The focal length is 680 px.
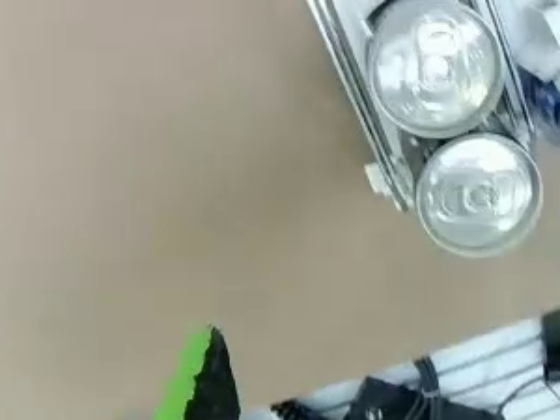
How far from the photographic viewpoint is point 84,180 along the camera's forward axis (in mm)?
409

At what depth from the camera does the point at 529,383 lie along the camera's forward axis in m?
0.575

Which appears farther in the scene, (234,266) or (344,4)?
(234,266)

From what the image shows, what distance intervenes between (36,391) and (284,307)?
21.0 centimetres

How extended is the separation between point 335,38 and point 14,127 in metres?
0.206

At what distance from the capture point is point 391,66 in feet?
0.804

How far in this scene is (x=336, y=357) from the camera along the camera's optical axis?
445mm

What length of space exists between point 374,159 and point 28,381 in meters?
0.306

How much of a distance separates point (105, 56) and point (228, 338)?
197mm

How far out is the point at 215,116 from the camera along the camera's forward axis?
386 mm

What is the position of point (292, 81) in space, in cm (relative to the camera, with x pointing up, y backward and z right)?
(7.2, -37.5, 0.6)

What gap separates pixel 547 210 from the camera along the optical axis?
392 mm

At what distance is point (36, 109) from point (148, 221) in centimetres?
9.8

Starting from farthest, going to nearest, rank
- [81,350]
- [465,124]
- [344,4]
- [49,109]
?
[81,350], [49,109], [344,4], [465,124]

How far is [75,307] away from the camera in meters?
0.447

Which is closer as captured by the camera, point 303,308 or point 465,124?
point 465,124

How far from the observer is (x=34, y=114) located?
0.396 m

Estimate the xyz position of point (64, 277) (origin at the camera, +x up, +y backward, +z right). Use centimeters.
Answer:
(-4.6, -43.9, -14.5)

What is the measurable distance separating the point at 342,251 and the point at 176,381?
29.1 centimetres

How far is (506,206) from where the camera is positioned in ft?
0.854

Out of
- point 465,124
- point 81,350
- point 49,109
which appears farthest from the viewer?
point 81,350

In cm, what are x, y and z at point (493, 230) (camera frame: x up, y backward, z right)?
(-0.9, -26.4, 8.6)

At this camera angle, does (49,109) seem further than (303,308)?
No
